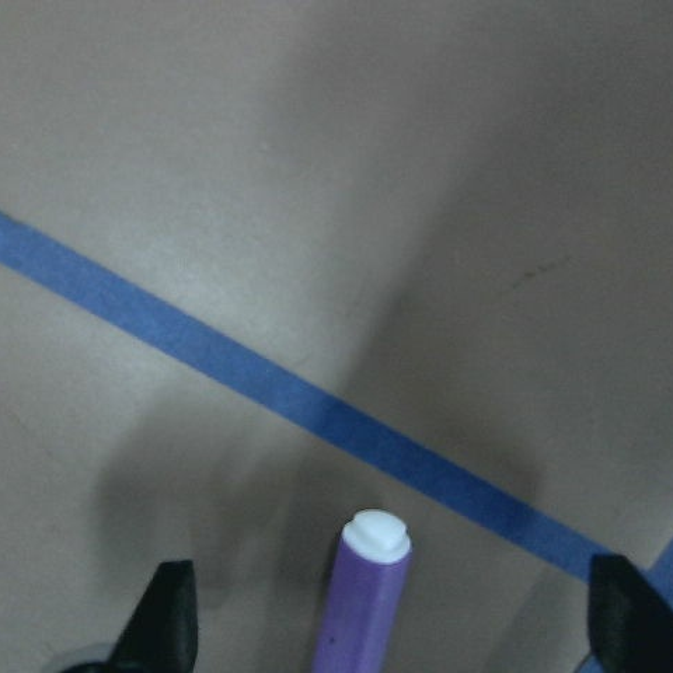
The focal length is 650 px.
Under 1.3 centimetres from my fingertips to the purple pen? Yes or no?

no

